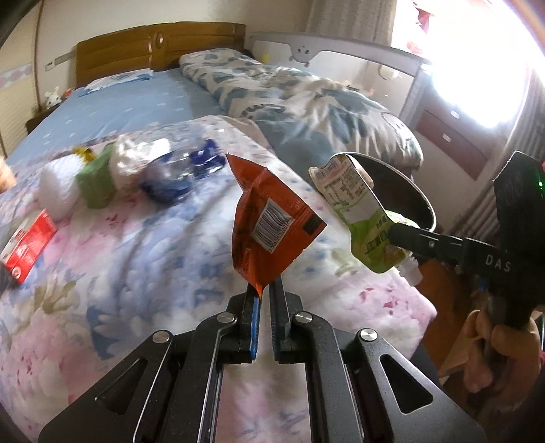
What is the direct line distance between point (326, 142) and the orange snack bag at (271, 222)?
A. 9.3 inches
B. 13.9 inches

B

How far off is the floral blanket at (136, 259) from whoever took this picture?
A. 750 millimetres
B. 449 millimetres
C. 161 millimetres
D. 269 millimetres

C

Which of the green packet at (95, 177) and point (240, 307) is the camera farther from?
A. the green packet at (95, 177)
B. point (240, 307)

A

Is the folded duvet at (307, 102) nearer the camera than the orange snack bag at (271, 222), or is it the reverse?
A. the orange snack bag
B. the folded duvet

A

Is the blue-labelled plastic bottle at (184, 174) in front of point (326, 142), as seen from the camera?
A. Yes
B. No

A

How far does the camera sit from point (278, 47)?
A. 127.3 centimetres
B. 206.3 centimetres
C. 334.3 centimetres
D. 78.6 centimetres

A

